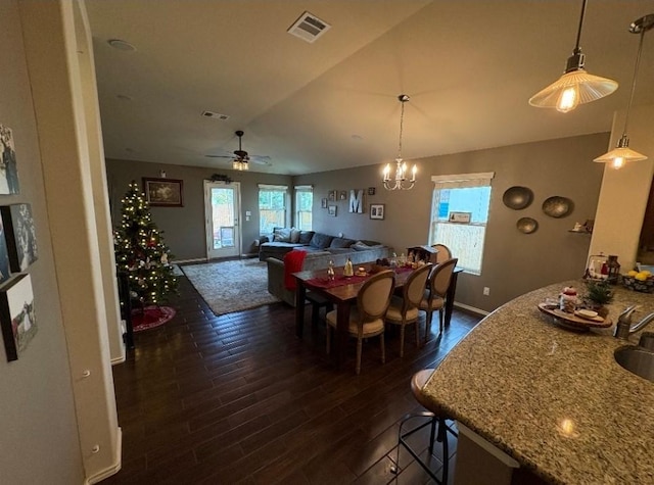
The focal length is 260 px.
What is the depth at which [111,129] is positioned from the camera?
4387 mm

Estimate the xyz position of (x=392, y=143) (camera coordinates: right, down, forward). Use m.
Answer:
(1.13, -1.69, 4.43)

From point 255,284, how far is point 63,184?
405cm

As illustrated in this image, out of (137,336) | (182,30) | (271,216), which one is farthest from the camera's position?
(271,216)

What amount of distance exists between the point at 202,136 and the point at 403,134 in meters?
3.63

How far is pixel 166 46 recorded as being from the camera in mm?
2350

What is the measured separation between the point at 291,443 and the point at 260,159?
4.65 m

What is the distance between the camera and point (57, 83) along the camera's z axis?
118 centimetres

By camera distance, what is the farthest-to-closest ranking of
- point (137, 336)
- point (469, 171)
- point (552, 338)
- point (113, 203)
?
point (113, 203)
point (469, 171)
point (137, 336)
point (552, 338)

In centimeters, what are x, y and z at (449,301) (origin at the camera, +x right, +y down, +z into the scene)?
(169, 82, 359)

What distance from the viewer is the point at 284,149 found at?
5.70m

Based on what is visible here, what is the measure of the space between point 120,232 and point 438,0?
409 cm

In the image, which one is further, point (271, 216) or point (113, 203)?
point (271, 216)

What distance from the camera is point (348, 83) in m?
2.99

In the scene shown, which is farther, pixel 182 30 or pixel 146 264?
pixel 146 264

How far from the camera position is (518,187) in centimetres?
356

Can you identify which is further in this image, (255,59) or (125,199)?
(125,199)

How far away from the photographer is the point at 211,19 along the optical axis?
2.03m

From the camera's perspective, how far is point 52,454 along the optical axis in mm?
1060

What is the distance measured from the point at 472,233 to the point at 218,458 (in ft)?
13.9

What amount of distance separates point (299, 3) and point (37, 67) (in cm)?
161

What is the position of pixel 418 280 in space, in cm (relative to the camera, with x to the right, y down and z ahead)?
(97, 40, 276)

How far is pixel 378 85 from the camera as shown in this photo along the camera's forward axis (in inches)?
115
